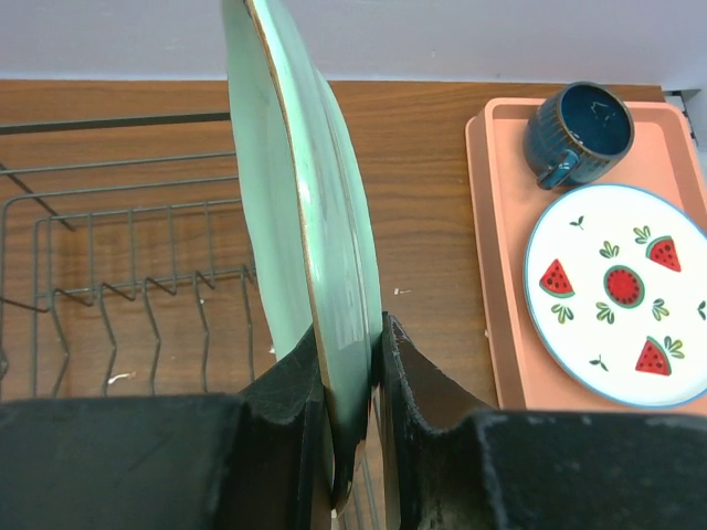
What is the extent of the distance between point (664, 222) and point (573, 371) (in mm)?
185

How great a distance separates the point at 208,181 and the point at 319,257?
33.1cm

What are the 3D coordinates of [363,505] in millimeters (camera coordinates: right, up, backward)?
(1, -184, -340)

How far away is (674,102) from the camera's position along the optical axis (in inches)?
20.48

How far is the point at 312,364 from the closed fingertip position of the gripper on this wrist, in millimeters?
52

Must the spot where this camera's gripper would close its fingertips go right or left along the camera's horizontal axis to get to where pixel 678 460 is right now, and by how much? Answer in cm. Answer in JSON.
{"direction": "right", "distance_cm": 2.4}

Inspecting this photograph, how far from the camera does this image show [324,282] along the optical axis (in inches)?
3.74

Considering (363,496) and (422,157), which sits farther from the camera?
(422,157)

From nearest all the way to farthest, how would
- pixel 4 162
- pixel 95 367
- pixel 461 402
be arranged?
pixel 461 402, pixel 95 367, pixel 4 162

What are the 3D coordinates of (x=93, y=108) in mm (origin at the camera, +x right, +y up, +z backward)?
(-245, 149, -392)

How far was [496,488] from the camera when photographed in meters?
0.031

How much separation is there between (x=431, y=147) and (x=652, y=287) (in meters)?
0.246

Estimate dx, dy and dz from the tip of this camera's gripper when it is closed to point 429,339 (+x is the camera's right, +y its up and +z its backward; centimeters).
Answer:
(6.0, -4.1, -23.3)

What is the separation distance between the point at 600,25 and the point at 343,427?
468 millimetres

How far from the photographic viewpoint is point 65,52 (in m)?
0.375

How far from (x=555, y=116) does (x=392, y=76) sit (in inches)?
6.63

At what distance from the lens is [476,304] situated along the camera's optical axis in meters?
0.397

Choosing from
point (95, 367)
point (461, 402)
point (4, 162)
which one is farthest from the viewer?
point (4, 162)

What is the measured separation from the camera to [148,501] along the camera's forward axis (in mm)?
30

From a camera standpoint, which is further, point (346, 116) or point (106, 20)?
point (346, 116)

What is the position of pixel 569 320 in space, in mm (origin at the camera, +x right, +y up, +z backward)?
(181, -43, -378)

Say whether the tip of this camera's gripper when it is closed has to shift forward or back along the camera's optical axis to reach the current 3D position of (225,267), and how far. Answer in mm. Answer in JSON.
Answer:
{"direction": "forward", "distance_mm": 223}

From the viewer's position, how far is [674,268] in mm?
408

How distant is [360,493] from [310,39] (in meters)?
0.390

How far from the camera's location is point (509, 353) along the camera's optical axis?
1.187ft

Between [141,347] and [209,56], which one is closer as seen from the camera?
[141,347]

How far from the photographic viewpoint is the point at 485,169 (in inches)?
15.82
